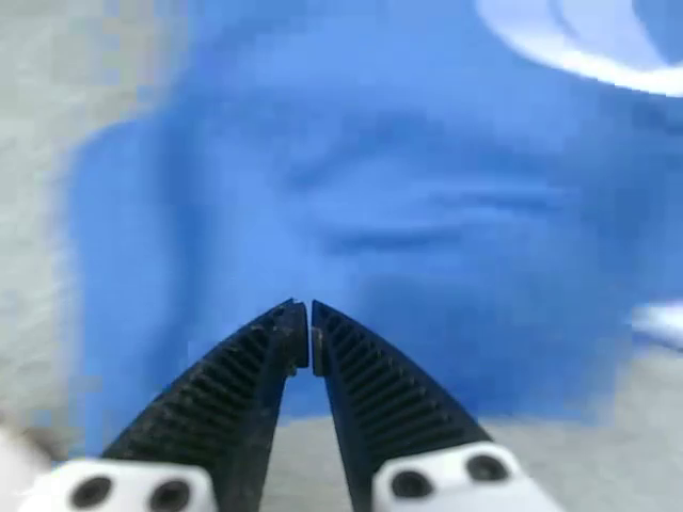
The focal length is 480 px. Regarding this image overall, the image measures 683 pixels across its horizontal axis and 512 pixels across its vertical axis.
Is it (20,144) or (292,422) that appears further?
(292,422)

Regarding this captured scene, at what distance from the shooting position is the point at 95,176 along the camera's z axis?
0.150 metres

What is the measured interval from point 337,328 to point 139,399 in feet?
0.326

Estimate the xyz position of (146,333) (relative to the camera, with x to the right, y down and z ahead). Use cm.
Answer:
(-6.6, 2.9, 17.1)

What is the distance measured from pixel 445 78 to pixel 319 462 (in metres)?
0.156

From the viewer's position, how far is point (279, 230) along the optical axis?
164 mm

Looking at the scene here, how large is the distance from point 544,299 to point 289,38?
0.132m

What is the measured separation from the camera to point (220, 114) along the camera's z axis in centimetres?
14.7

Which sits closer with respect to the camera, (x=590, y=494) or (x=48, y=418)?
(x=48, y=418)

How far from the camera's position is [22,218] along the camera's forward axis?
0.495 feet

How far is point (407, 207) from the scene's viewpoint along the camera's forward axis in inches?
6.52

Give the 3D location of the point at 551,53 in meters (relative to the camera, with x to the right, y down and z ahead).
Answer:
(0.068, -0.062, 0.153)

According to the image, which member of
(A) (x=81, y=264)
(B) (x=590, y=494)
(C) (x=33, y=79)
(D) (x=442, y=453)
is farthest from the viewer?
(B) (x=590, y=494)

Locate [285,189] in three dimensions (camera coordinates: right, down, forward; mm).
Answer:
(-16, -20, 158)

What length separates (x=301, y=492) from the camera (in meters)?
0.207

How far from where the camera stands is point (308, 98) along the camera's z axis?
0.149 metres

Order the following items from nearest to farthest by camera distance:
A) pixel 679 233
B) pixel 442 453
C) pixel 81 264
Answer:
pixel 442 453, pixel 81 264, pixel 679 233

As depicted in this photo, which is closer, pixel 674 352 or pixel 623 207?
pixel 623 207

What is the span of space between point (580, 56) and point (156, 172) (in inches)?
5.45

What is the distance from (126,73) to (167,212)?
43 mm

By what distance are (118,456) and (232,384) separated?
2.5cm

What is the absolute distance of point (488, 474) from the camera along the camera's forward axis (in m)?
0.078

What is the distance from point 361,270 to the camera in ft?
0.564
